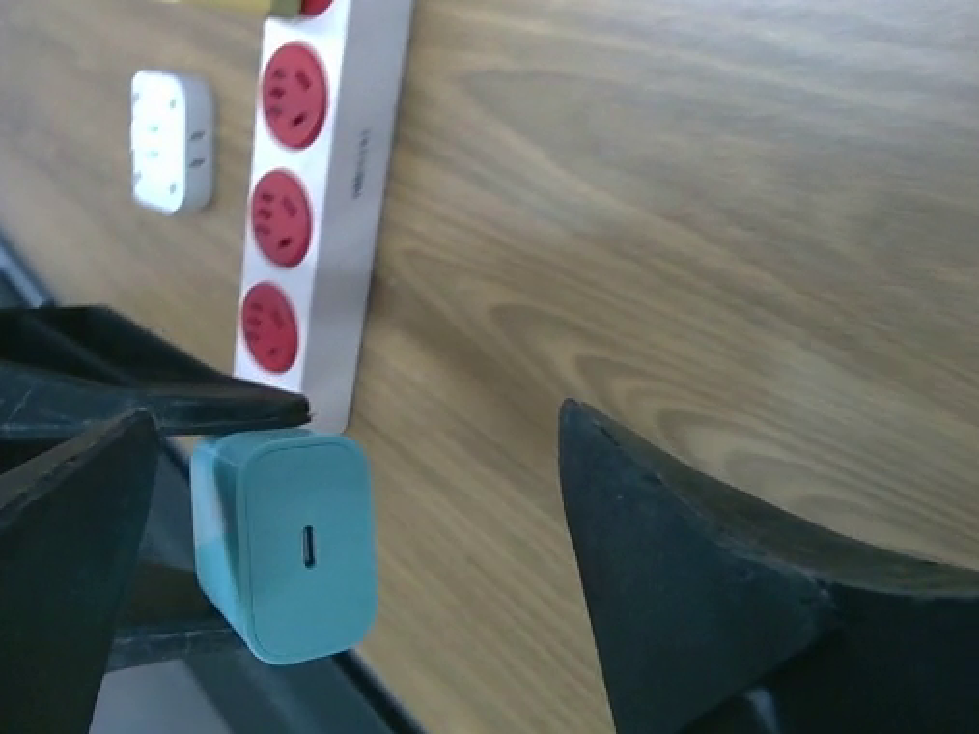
Q1. If the robot turns its camera a little to the left, does the white power strip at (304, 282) move toward the middle of the view?
(A) no (B) yes
A1. B

Q2. If a hand at the photo's centre reaches for the teal adapter, does it go left or right?
(A) left (B) right
A2. A

Q3. Suppose the photo is turned upside down. Does the teal adapter end up nearer the top than the white power strip?
(A) no (B) yes
A3. B

Q4. Does the teal adapter fall inside the left half of the frame?
(A) no (B) yes
A4. B

Q5. For the white power strip to come late in a sideways sweep across the picture, which side should the sweep start on, left or right?
(A) right (B) left
A5. A

Q6. If a depth cutoff kept only the closer of the white power strip and the teal adapter, would the white power strip be kept?
(A) yes (B) no
A6. B

